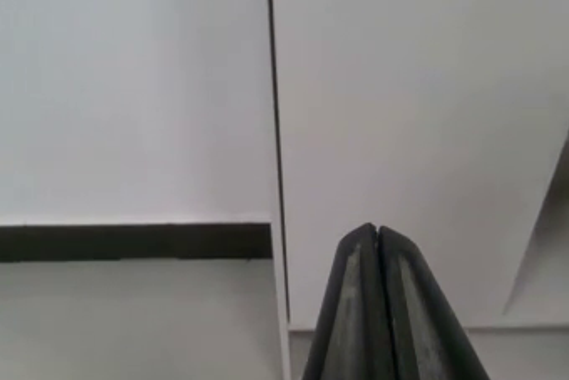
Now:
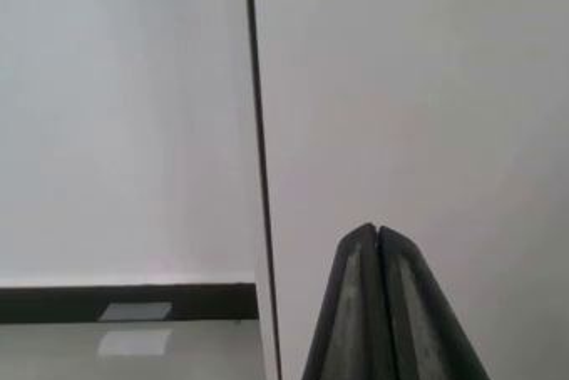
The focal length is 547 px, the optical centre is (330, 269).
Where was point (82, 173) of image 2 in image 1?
[116, 117]
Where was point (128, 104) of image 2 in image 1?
[157, 54]
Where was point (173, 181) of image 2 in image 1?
[193, 125]
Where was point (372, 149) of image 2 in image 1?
[360, 51]
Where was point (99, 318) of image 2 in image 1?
[122, 257]
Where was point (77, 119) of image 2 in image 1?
[114, 67]
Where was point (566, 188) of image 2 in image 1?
[510, 88]
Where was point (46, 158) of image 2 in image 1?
[85, 103]
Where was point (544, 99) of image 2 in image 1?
[488, 11]
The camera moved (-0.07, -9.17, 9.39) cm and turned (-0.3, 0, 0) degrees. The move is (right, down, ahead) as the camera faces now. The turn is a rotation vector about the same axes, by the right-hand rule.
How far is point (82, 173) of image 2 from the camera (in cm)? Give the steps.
Match in image 1: (116, 117)
Lens distortion: small
With the camera's turn undone = (116, 117) rotated by (0.3, 0, 0) degrees = (116, 114)
Parallax in y = 114 - 173 = -59 px
Pixels from centre = 114 - 269 = -155 px
Depth = (focal length * move down - pixels from centre * move ahead) / parallax = (547 * (-9.17) - (-155) * 9.39) / (-59) = (-5015.99 - (-1455.45)) / (-59) = -3560.54 / (-59) = 60.3 cm
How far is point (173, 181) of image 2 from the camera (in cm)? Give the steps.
Match in image 1: (193, 125)
Lens distortion: small
With the camera's turn undone = (193, 125) rotated by (0.3, 0, 0) degrees = (193, 122)
Parallax in y = 122 - 181 = -59 px
Pixels from centre = 122 - 269 = -147 px
Depth = (focal length * move down - pixels from centre * move ahead) / parallax = (547 * (-9.17) - (-147) * 9.39) / (-59) = (-5015.99 - (-1380.33)) / (-59) = -3635.66 / (-59) = 61.6 cm
